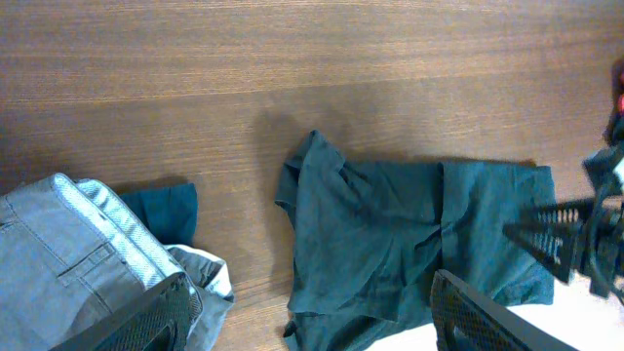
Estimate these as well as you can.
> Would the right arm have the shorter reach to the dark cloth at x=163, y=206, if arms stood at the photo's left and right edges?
no
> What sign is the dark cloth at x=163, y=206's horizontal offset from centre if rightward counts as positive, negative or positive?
negative
